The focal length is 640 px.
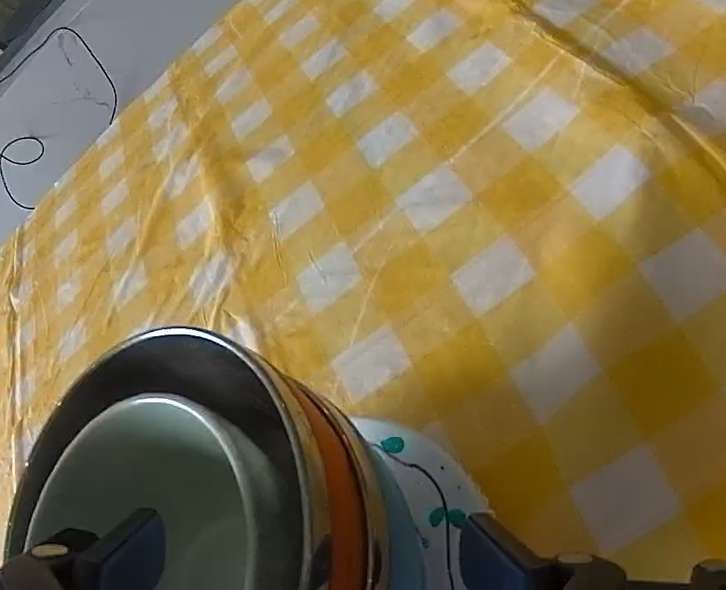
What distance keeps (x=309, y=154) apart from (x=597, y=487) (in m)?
0.257

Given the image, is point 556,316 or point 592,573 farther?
point 556,316

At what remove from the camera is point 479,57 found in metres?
0.344

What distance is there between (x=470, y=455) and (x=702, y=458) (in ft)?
0.289

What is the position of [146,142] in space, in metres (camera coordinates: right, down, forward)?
(-0.179, -0.131, 0.517)

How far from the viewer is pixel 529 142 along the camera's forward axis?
29.8 cm

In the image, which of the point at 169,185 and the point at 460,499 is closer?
the point at 460,499

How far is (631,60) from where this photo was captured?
0.940 feet

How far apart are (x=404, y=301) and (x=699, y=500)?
0.155m

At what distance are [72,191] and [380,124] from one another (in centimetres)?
34.4

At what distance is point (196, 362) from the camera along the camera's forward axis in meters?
0.158

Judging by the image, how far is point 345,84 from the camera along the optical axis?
1.309 feet

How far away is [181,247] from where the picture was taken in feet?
1.349

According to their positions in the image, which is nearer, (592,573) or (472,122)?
(592,573)

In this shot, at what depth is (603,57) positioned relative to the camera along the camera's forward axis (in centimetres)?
29.6

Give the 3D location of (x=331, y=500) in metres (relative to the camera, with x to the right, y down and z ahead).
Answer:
(-0.006, 0.040, 0.123)

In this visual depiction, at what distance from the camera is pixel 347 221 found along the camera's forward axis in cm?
33.9

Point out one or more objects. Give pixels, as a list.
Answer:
- patterned plate [447, 523]
